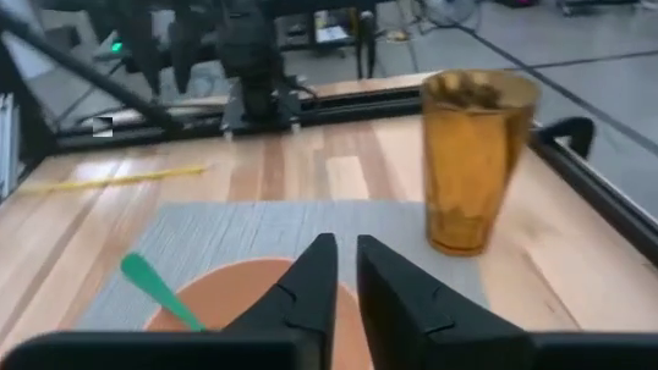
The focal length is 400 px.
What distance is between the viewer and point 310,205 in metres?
0.431

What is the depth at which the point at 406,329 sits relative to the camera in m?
0.067

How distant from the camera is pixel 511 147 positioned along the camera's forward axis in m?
0.294

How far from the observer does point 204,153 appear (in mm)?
540

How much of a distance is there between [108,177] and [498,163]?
461 mm

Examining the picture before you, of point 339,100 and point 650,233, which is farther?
point 339,100

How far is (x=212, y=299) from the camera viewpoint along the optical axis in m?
0.296

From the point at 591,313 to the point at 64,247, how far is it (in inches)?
19.10

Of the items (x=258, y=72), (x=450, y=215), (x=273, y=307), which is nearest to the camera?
(x=273, y=307)

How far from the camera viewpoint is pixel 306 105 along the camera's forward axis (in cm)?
58.3

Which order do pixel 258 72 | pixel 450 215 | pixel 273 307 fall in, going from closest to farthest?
1. pixel 273 307
2. pixel 450 215
3. pixel 258 72

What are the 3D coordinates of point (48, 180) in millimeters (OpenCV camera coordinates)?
(-376, -7, 505)

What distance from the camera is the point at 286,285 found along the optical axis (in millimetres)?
73

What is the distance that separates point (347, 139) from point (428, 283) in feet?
1.563

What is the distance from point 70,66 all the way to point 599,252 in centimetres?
62.2

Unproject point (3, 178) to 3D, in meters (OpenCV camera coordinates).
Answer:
(-0.406, -0.008, 0.466)

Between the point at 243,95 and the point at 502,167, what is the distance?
14.17 inches

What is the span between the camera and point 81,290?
1.146 feet

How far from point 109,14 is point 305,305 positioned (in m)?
0.401

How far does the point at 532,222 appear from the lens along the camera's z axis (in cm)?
38.9

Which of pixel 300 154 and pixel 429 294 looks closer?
pixel 429 294

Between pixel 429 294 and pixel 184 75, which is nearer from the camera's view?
pixel 429 294

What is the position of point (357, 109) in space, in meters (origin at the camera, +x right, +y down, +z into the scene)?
(0.041, -0.111, 0.577)
